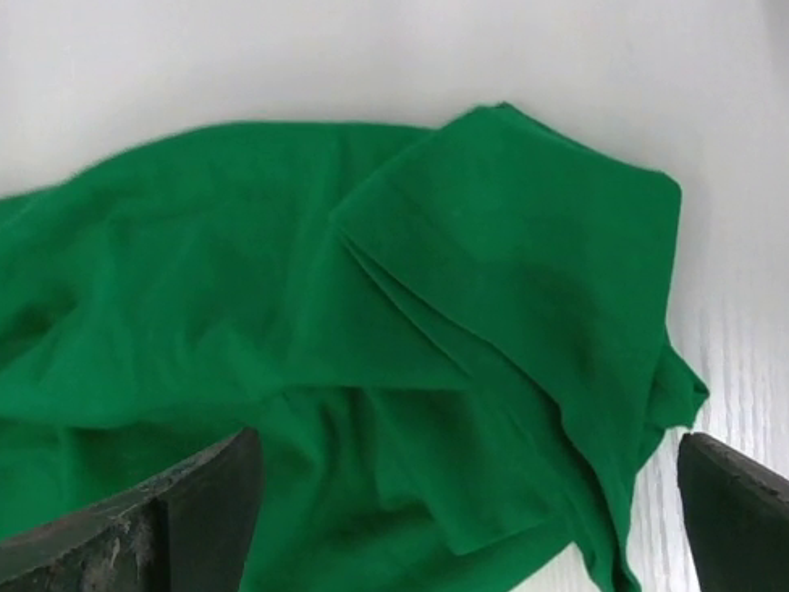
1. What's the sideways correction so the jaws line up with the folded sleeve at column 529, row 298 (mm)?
right: 19
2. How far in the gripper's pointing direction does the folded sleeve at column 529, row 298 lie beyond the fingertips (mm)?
90
